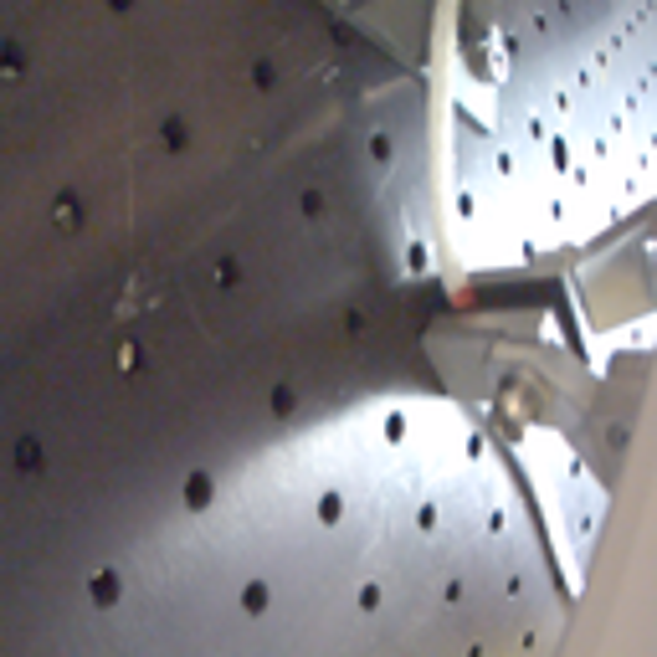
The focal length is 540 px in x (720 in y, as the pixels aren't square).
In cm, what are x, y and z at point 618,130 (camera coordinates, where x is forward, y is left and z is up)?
(22.5, -13.5, 7.2)

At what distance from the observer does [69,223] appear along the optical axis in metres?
0.093

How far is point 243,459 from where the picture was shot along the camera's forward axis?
11.2 cm

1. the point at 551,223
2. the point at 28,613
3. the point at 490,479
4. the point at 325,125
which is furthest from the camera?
the point at 551,223

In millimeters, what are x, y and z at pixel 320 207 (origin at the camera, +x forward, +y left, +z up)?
(125, 3, 22)

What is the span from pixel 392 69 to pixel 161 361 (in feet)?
0.270

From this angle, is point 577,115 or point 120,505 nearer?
point 120,505

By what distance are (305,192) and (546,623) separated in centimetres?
15.9

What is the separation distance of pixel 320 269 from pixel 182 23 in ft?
0.169

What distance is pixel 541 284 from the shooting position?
0.115m

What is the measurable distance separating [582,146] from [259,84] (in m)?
0.143

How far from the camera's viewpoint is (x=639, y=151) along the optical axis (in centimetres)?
24.0

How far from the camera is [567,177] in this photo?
0.191 m

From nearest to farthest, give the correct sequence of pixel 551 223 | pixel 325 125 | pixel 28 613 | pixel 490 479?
pixel 28 613, pixel 325 125, pixel 490 479, pixel 551 223

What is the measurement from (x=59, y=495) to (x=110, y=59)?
6.2cm

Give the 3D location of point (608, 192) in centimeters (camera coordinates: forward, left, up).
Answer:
(21.4, -12.1, 4.7)

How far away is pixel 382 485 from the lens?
136 millimetres

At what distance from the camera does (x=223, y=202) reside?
108 millimetres

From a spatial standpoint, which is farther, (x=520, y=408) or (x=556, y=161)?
(x=556, y=161)

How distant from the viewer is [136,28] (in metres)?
0.095

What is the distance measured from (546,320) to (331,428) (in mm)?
52

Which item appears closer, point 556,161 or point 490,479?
point 490,479

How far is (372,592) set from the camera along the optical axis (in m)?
0.140
